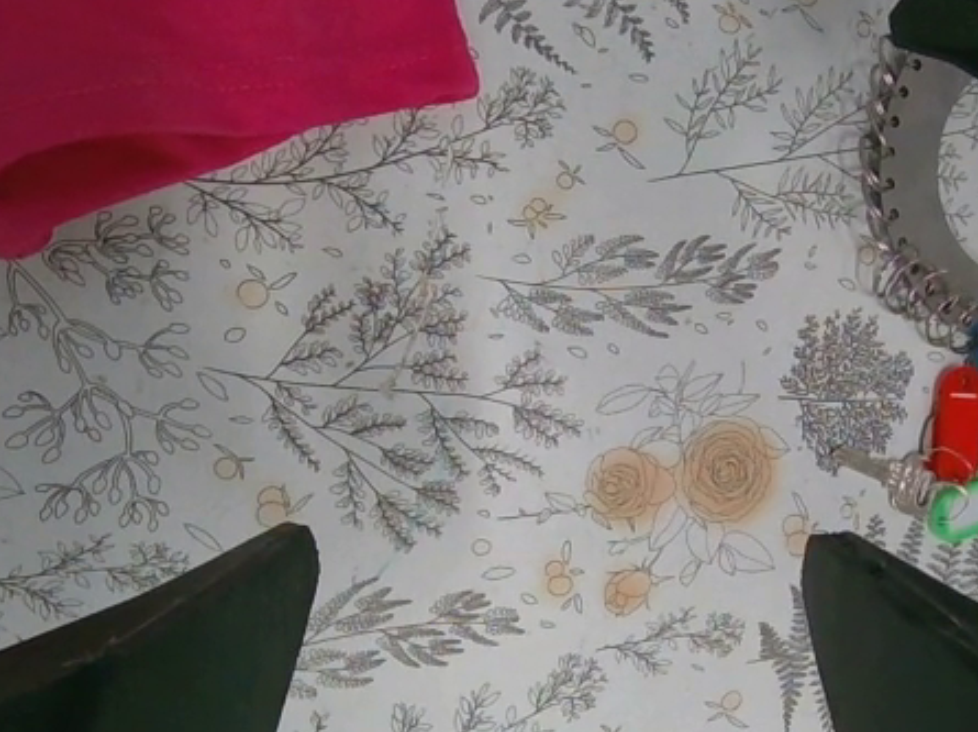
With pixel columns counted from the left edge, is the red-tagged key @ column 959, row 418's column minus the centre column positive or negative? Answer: positive
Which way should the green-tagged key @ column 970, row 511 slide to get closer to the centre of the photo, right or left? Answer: left
